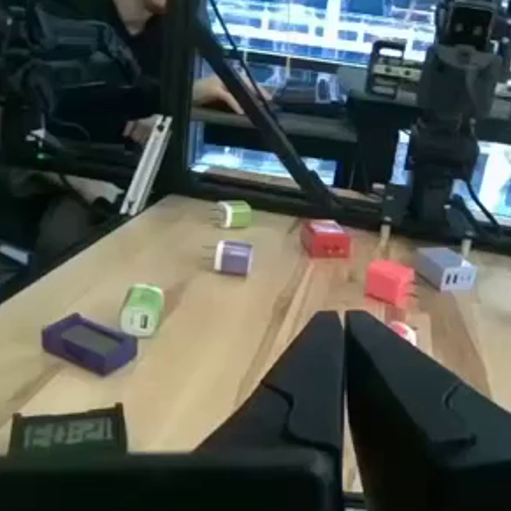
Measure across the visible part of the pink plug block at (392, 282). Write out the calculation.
True size ≈ 4.3 cm
Endpoints: (367, 275), (409, 288)
Apparent size = sqrt((409 - 367)^2 + (288 - 275)^2) = 44 px
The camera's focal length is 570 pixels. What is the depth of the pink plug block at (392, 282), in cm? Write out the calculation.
Depth = focal length * true size / apparent size = 570 * 4.3 / 44 = 55.7 cm
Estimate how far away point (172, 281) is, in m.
0.551
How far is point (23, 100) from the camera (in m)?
0.832
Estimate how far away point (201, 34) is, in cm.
73.8
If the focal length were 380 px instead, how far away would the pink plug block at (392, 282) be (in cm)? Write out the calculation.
Depth = focal length * true size / apparent size = 380 * 4.3 / 44 = 37.1 cm
